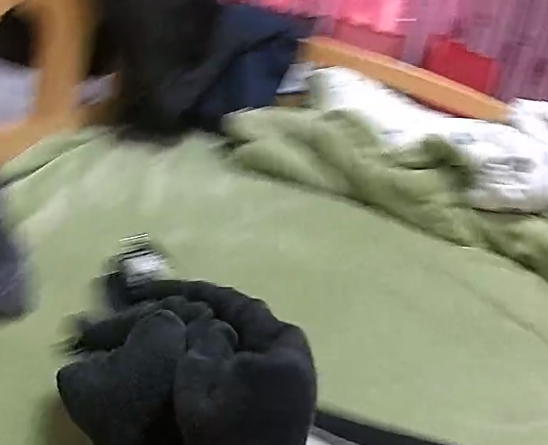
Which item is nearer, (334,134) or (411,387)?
(411,387)

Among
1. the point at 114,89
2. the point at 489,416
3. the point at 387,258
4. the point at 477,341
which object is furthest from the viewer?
the point at 114,89

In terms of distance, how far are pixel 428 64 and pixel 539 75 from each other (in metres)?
0.661

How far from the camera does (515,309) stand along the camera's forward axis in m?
0.611

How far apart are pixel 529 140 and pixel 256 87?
541mm

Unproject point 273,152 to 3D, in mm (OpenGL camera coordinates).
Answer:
(0, 117, -818)

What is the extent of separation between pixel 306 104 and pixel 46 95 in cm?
52.7

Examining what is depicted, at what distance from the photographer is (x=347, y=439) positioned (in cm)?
28.8

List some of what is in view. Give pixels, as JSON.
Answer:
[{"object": "pants", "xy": [218, 385]}]

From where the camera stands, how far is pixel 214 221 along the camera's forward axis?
595mm

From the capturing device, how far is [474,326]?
52.6 centimetres

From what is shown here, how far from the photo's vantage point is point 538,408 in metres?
0.404

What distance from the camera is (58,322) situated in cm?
33.6

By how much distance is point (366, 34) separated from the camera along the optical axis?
2.176m

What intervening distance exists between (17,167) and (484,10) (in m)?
2.319

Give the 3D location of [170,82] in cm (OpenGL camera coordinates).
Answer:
(-16.6, 23.7, -77.9)

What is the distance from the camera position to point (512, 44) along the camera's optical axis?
216.0 cm

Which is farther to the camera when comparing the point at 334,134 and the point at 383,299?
the point at 334,134
